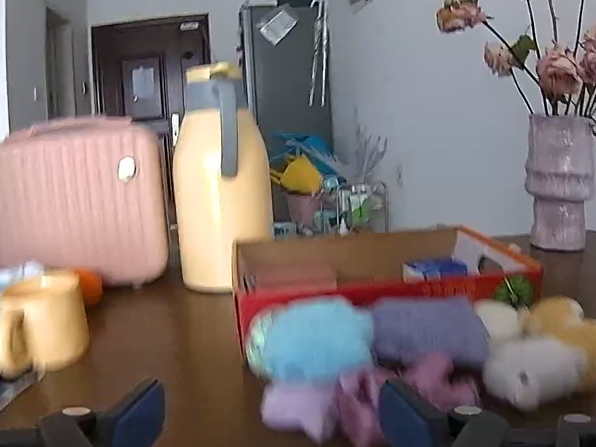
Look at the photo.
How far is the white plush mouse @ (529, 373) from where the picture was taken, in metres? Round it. Seen from the camera, the white plush mouse @ (529, 373) lies at a depth of 0.35 metres.
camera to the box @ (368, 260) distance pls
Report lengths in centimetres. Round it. Along the camera's viewing axis, the box @ (368, 260) is 70 centimetres out.
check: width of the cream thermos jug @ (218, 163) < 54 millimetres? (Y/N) N
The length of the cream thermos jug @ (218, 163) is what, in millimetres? Physically, the cream thermos jug @ (218, 163) is about 306 millimetres in length.
